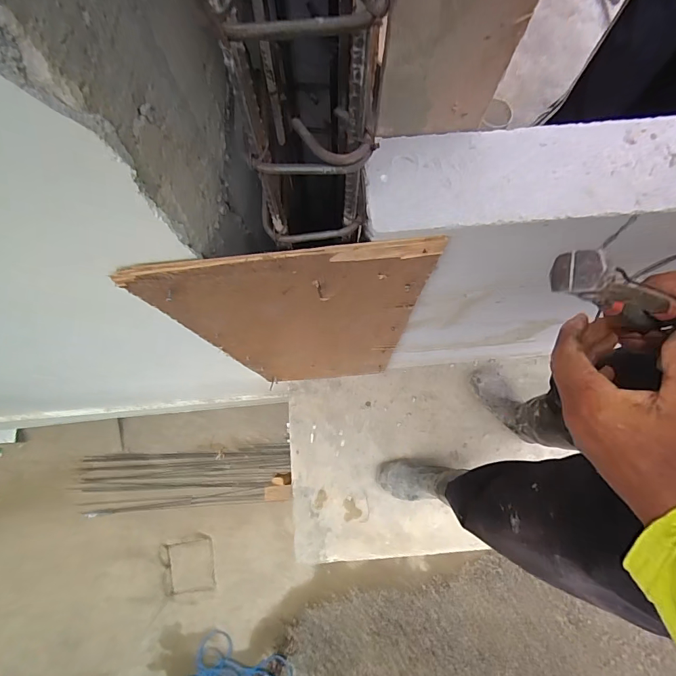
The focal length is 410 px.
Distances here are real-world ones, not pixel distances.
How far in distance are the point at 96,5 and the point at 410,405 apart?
1.081 meters

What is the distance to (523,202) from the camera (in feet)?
1.212

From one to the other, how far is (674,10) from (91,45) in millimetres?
930

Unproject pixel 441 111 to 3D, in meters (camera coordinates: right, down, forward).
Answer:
(0.093, -0.202, 0.363)

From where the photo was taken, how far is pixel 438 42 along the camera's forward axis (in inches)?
11.68

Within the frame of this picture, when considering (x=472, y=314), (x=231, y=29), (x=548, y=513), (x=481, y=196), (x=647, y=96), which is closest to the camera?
(x=231, y=29)

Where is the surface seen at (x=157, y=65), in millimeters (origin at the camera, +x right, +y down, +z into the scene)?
(-139, -210, 312)

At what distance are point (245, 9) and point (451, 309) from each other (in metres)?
0.453

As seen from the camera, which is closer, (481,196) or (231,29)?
(231,29)

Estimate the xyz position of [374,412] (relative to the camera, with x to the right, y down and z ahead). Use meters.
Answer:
(0.106, 0.215, 1.164)

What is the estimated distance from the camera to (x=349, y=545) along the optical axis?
1.091 m

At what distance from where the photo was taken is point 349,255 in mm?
393

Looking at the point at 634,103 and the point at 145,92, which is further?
the point at 634,103

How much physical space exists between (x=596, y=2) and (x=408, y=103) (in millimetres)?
1636

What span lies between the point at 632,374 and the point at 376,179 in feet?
0.947

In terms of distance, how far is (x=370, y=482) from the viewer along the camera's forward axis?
3.700ft

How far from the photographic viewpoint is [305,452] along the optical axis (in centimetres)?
114.3

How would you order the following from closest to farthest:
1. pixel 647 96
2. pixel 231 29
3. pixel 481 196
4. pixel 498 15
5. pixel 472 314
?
pixel 231 29
pixel 498 15
pixel 481 196
pixel 472 314
pixel 647 96

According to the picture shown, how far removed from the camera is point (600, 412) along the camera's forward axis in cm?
25.9

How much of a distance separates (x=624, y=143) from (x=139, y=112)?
1.386 feet

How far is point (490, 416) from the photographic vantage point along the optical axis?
115.1cm

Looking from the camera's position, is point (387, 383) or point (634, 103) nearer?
point (634, 103)

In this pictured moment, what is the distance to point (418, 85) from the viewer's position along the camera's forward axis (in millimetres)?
334
